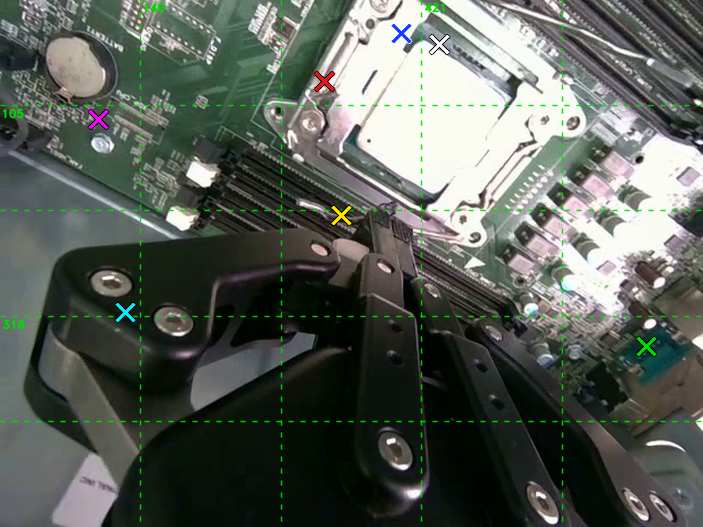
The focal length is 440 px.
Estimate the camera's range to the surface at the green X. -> 20.5 centimeters
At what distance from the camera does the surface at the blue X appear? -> 14.0 centimeters
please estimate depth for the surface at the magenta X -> 16.3 centimeters
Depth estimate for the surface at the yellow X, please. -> 17.7 centimeters
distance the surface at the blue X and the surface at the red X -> 2.9 centimeters
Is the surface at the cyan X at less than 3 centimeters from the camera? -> no
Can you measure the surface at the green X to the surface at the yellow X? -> 15.9 centimeters
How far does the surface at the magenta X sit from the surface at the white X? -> 12.8 centimeters
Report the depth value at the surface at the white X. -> 14.5 centimeters
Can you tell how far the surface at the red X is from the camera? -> 14.9 centimeters
